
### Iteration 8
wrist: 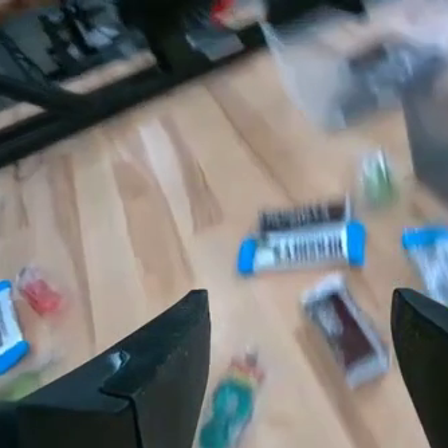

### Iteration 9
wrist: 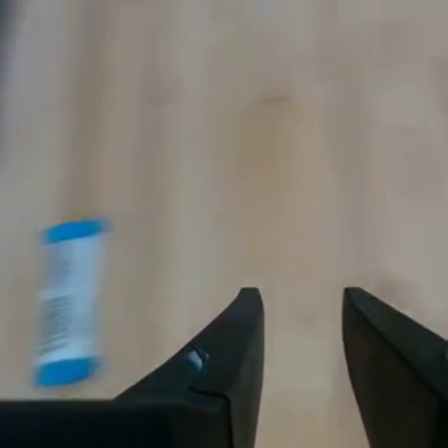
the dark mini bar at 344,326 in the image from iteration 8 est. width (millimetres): 29
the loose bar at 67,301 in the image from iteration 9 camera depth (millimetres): 254
